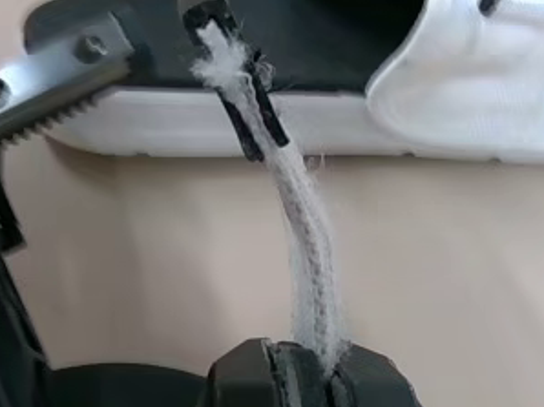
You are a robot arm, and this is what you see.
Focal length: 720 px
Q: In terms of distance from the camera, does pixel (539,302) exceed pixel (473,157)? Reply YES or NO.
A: NO
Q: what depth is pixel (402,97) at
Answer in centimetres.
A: Pixel (402,97) sits about 23.9 centimeters away.
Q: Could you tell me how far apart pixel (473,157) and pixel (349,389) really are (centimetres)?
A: Around 20.7 centimeters.
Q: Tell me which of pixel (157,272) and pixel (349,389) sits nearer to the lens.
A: It looks like pixel (349,389) is nearer.
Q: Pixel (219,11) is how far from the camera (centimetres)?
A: 10.9 centimeters, roughly.
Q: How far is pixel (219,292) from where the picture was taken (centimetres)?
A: The depth is 20.5 centimeters.
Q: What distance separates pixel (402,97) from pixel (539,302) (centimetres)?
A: The distance is about 7.9 centimeters.
